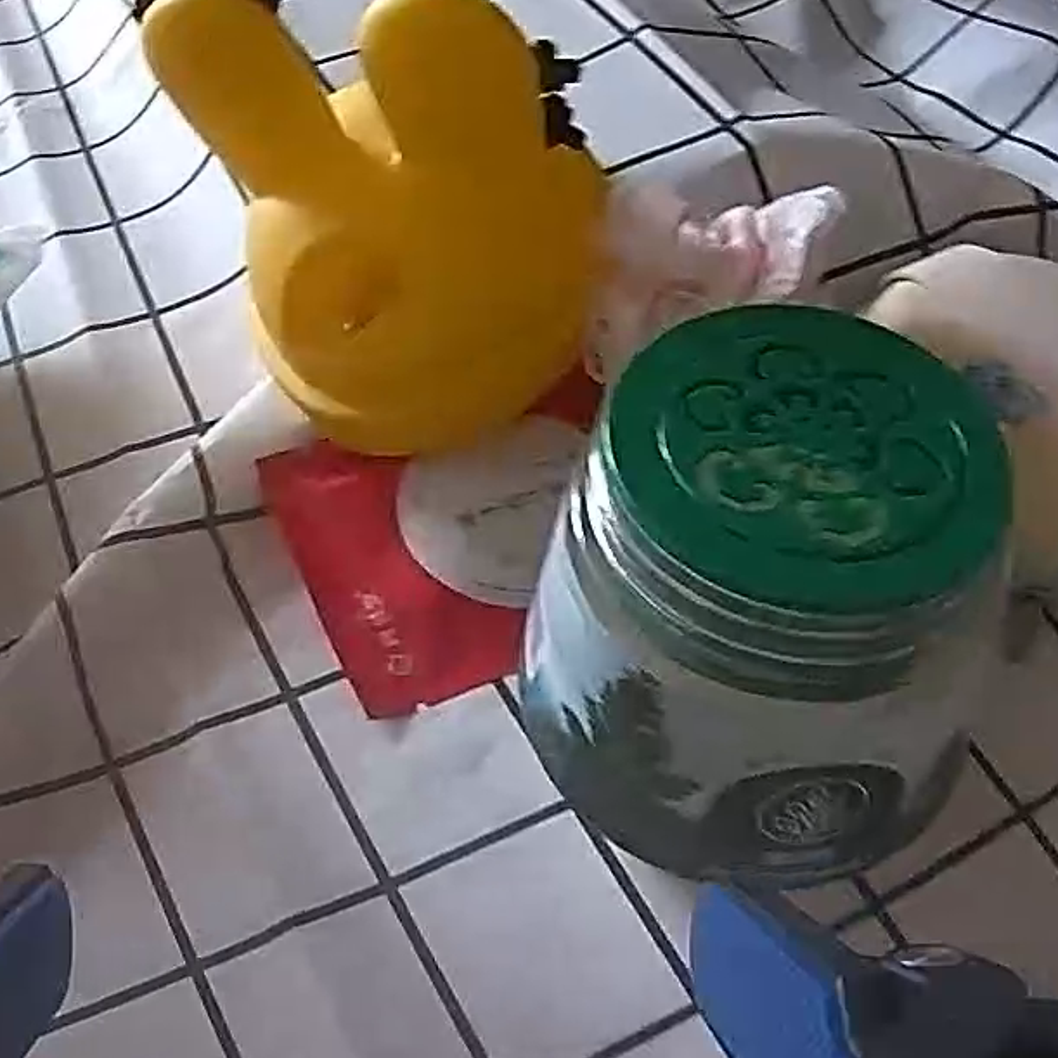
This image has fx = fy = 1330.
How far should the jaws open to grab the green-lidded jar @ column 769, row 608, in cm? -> 6.6 centimetres
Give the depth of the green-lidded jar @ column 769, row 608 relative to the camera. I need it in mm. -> 163 millimetres
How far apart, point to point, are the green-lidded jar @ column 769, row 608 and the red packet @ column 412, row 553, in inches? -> 4.6 inches
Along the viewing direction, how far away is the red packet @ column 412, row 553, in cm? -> 27.0 centimetres
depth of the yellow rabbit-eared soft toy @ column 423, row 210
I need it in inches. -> 9.7 inches
